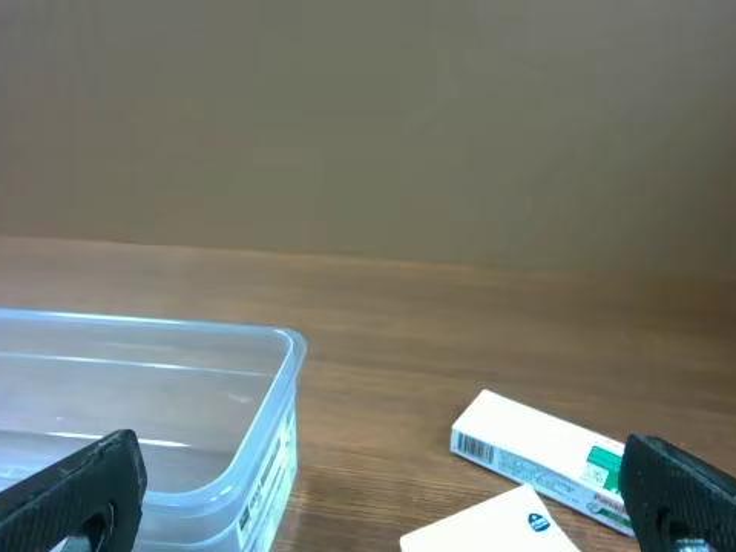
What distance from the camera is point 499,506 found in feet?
0.83

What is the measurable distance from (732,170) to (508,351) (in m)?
0.34

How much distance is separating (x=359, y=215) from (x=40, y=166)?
438 mm

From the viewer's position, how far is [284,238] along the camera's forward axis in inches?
26.09

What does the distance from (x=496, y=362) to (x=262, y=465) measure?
0.848ft

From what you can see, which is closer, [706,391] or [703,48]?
[706,391]

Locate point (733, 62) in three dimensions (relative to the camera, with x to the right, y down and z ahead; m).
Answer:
(0.371, -0.217, 0.478)

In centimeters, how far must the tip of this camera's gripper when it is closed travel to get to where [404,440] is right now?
27.4

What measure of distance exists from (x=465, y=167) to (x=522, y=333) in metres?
0.21

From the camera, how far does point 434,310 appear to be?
522mm

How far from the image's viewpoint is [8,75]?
2.096ft

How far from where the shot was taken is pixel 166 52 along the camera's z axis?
586 millimetres

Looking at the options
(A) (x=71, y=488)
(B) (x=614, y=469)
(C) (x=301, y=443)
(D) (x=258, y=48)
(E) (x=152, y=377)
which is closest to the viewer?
(A) (x=71, y=488)

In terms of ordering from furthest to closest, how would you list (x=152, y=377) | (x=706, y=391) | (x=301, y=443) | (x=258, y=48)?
(x=258, y=48), (x=706, y=391), (x=301, y=443), (x=152, y=377)

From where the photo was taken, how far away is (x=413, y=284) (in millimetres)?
580

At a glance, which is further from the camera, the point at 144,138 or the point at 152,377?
the point at 144,138

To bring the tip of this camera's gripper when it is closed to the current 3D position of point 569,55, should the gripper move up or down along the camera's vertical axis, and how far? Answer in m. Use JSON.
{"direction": "up", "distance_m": 0.264}

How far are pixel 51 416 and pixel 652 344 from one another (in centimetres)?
50.2

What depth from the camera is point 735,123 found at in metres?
0.50

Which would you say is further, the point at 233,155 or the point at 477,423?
the point at 233,155

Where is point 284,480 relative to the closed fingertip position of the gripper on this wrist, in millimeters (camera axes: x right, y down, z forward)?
(-54, 86, 202)

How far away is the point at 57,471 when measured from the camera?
0.08 meters

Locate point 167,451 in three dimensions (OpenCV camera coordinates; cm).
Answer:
(-13.8, 12.2, 35.2)

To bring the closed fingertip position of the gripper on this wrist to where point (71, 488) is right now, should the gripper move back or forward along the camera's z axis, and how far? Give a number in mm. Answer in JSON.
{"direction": "back", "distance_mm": 20}

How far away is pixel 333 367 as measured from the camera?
0.44 m

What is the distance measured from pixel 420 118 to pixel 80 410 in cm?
42.9

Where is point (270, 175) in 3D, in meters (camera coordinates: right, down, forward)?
(-0.120, -0.125, 0.628)
